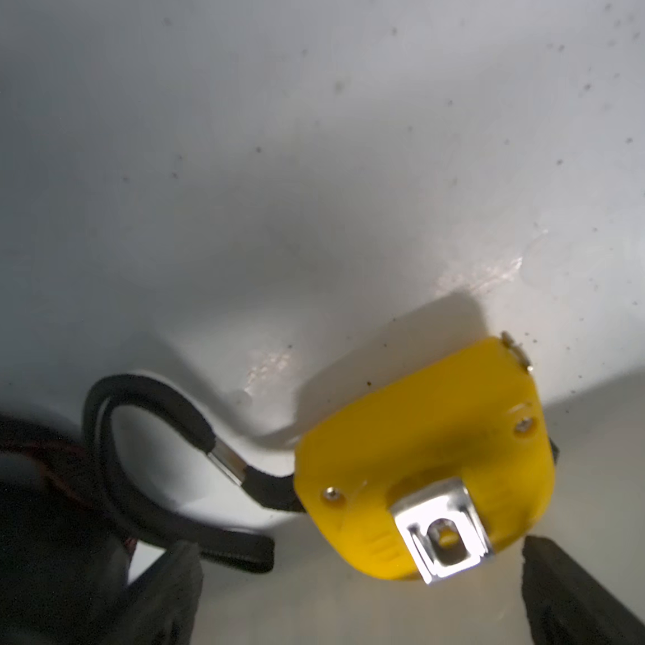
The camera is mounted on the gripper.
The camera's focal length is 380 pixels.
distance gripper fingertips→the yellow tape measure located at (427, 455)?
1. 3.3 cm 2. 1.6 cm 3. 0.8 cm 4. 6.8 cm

1

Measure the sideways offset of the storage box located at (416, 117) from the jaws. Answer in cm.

1.0 cm right

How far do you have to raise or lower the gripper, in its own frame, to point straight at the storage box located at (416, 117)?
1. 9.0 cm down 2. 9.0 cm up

2

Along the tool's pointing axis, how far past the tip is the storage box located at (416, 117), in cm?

1.2 cm

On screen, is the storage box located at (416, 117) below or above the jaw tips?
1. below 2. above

2

